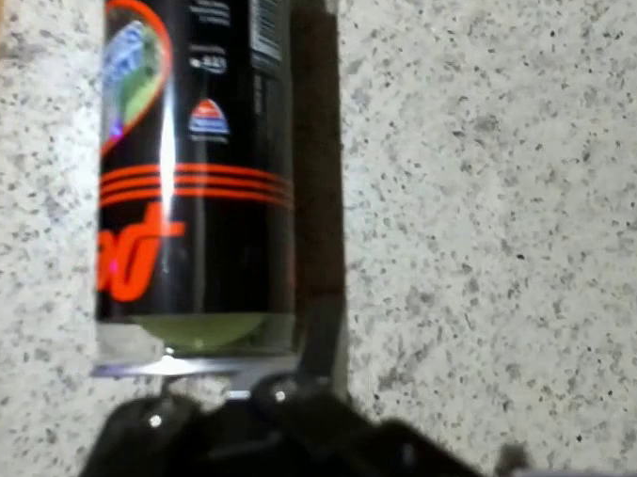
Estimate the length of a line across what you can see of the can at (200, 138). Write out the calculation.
Real size ~ 6.6 cm
Endpoints: (103, 138), (290, 138)
Apparent size = 290 - 103 = 187 px
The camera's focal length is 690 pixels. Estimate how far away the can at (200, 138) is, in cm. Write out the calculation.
Depth = focal length * real size / apparent size = 690 * 6.6 / 187 = 24.4 cm
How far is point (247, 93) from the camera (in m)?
0.248
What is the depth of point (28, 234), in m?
0.304
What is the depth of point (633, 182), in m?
0.310
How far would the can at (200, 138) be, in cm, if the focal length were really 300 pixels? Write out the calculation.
Depth = focal length * real size / apparent size = 300 * 6.6 / 187 = 10.6 cm
